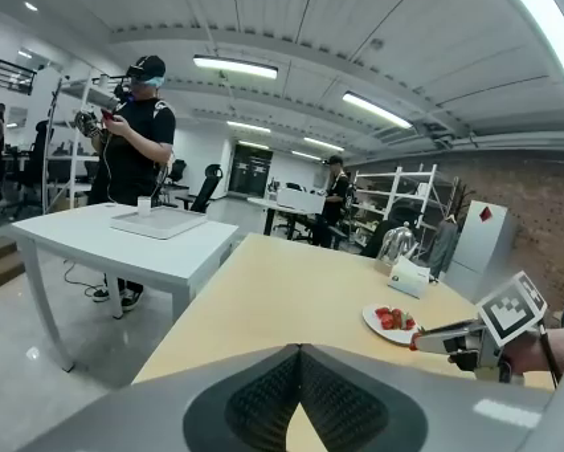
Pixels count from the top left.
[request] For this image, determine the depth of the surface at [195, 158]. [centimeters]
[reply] 542.0 cm.
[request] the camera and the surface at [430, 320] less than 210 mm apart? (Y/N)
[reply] N
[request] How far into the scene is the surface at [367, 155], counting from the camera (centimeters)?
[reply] Roughly 502.8 cm.
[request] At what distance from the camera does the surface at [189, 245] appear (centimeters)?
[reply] Approximately 62.1 cm.
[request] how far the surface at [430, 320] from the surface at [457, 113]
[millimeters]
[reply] I get 3596 mm.
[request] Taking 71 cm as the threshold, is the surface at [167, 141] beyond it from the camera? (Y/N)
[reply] Y
